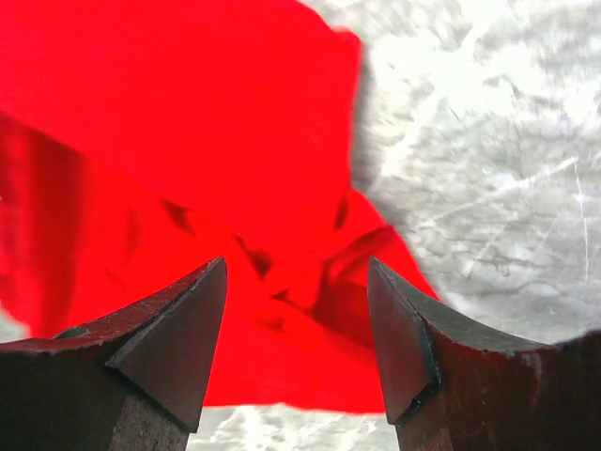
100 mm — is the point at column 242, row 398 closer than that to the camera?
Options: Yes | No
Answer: No
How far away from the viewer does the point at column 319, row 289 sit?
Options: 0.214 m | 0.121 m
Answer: 0.214 m
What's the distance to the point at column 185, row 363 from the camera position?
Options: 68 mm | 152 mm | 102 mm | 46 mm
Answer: 102 mm
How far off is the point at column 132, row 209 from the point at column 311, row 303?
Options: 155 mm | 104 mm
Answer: 155 mm
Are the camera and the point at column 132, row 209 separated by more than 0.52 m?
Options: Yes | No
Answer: No
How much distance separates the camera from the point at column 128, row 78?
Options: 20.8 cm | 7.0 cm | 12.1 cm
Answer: 20.8 cm
